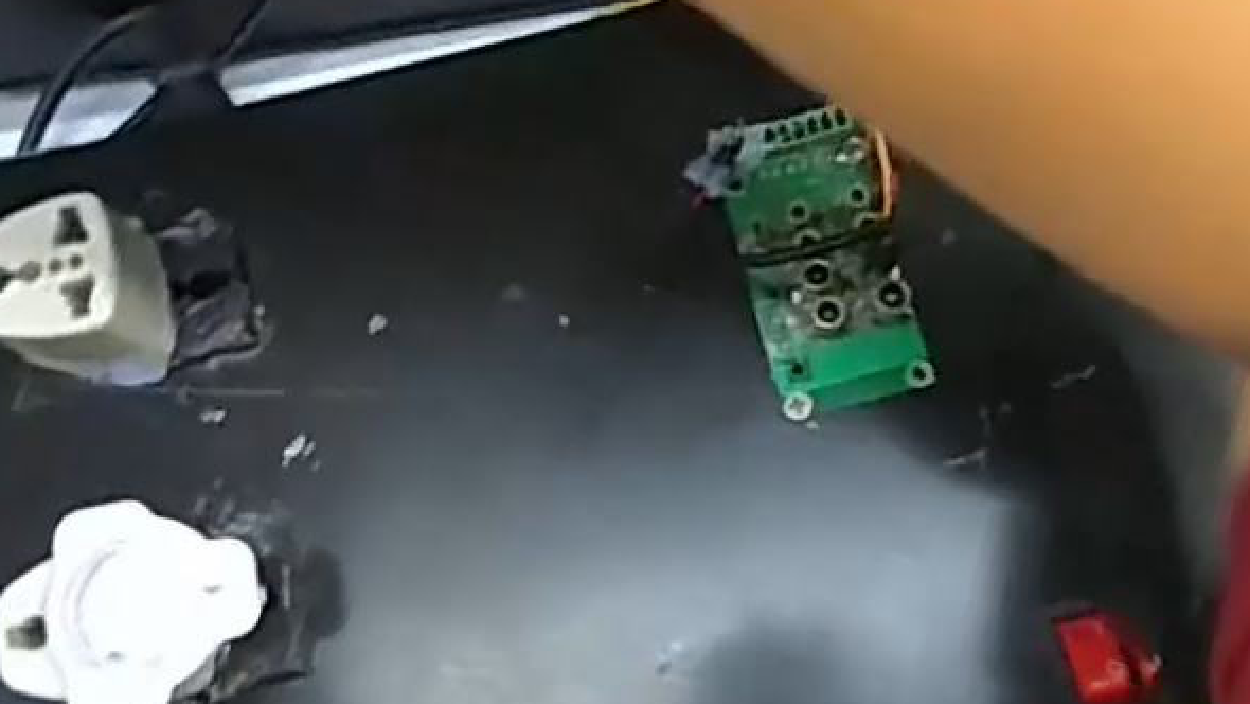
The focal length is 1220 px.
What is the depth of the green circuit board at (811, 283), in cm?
31.7
